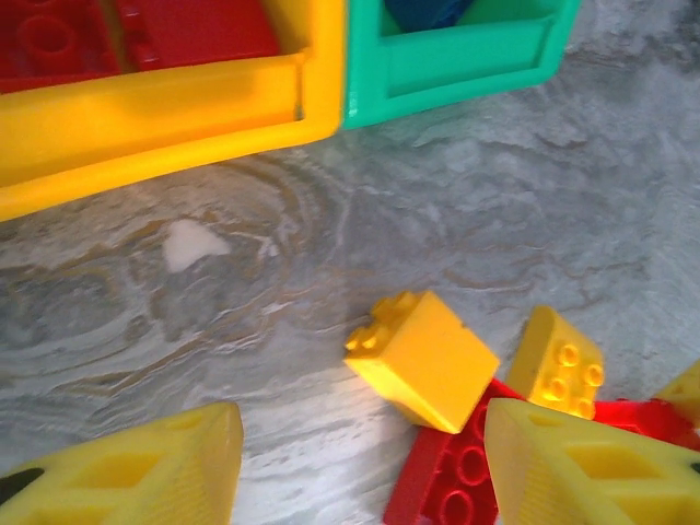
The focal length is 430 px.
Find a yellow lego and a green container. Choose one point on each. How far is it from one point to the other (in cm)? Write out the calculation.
Yellow lego: at (423, 361), depth ≈ 14.4 cm
Green container: at (506, 44), depth ≈ 17.8 cm
Offset across the image ≈ 13.1 cm
Depth offset = 17.8 - 14.4 = 3.4 cm
Distance = sqrt(offset across the image^2 + depth offset^2) = sqrt(13.1^2 + 3.4^2) = 13.5 cm
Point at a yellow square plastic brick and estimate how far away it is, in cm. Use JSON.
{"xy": [555, 372], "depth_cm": 17.9}
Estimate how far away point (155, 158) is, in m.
0.12
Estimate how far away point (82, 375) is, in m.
0.13
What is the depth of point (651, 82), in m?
0.29
